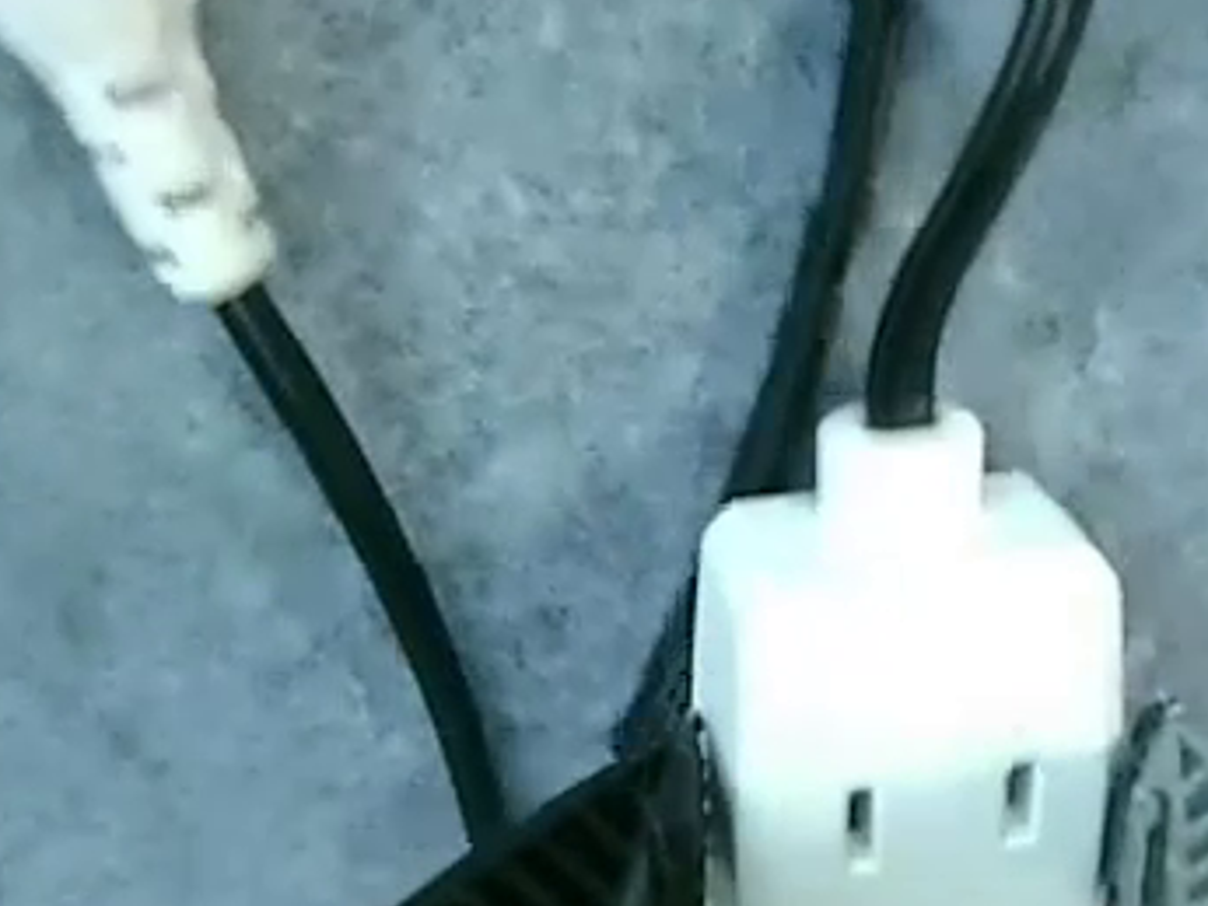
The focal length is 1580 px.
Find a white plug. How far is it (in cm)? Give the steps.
Location: (908, 624)
Endpoints: (719, 767), (1108, 767)
Span in the image = 1108 − 719 = 389 px
True span ≈ 2.9 cm
Distance = focal length × true span ÷ span in the image = 1580 × 2.9 ÷ 389 = 11.8 cm
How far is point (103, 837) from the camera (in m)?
0.141
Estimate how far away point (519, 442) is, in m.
0.125
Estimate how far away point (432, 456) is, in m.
0.126
